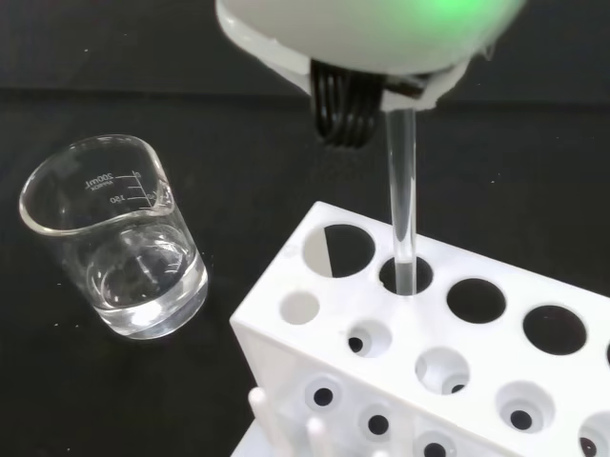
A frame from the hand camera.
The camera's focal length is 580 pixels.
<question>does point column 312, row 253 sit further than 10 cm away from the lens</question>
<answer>yep</answer>
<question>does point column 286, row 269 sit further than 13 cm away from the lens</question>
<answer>yep</answer>
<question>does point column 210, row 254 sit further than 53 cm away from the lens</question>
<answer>nope</answer>
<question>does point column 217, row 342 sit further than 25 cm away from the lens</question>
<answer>yep</answer>
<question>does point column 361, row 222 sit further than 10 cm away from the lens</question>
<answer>yep</answer>
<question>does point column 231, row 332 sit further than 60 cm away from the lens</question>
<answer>nope</answer>
